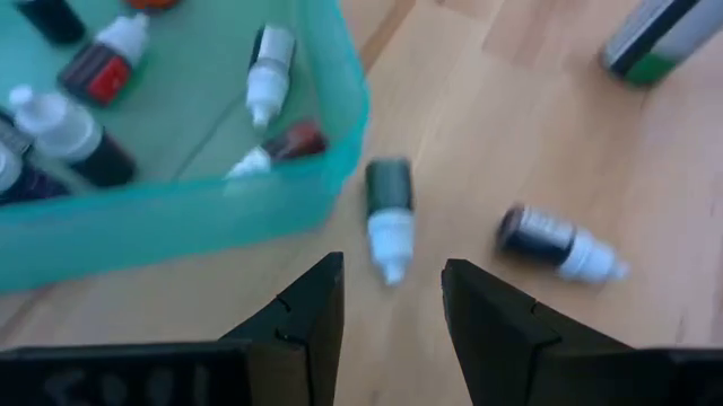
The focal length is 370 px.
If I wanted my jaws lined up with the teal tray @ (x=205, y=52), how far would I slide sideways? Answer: Left: 89mm
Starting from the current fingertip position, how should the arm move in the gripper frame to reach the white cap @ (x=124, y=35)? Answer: Left: 117mm, then up: 72mm, then forward: 81mm
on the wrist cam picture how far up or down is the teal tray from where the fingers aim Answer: Up: 66mm
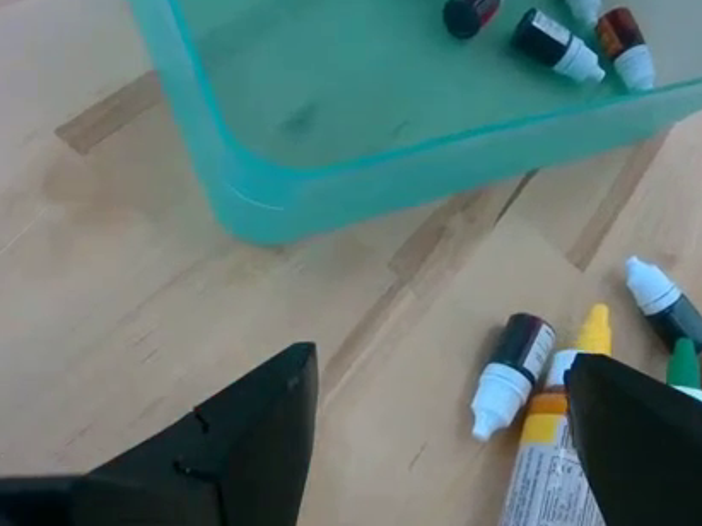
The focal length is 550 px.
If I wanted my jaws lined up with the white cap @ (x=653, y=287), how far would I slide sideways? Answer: Right: 99mm
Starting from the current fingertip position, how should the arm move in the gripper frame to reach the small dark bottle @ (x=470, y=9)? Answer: Right: 21mm, then up: 82mm, then forward: 173mm
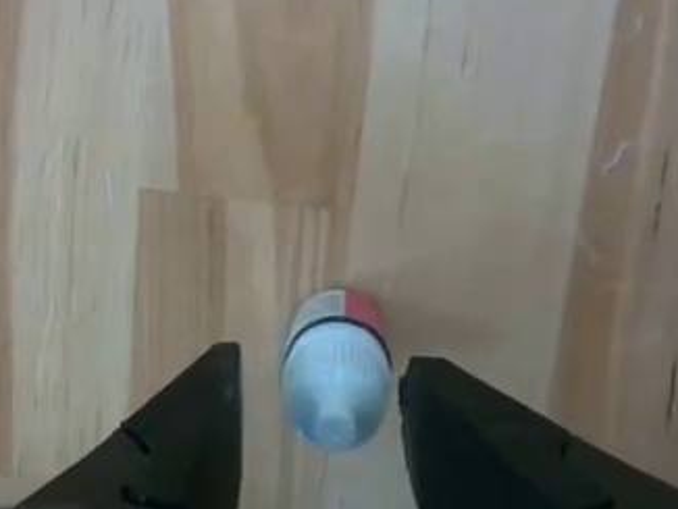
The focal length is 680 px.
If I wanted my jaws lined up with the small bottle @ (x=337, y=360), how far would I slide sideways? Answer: Right: 1mm
